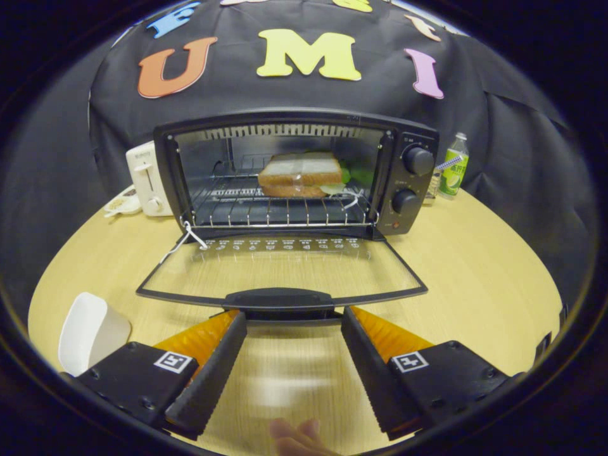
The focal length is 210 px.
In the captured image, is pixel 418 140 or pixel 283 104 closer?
pixel 418 140

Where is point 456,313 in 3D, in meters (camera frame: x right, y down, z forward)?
(0.184, 0.113, 0.175)

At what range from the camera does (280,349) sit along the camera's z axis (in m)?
0.15

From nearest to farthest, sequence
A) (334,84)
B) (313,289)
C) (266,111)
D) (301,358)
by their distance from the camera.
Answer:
1. (301,358)
2. (266,111)
3. (313,289)
4. (334,84)

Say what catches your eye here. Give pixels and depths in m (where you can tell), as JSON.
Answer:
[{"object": "rack", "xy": [277, 206]}, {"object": "open toaster oven", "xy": [296, 174]}, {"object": "table", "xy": [474, 266]}, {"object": "lowered oven door", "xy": [277, 269], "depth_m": 0.231}]

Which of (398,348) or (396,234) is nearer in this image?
(398,348)

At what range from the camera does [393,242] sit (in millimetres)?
284

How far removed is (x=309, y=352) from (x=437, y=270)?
20.9 cm

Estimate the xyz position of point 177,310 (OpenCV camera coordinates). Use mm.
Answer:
(-130, 96, 170)

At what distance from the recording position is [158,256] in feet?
0.77

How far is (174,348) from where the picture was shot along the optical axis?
73mm

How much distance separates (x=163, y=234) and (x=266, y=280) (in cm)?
20.2

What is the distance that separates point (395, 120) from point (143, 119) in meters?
0.74

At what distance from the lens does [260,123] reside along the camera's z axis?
17.4 cm

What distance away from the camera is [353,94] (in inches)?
20.36

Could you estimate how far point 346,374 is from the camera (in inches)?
5.02

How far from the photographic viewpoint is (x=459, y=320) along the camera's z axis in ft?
0.55

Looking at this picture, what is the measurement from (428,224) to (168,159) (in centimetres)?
41.5
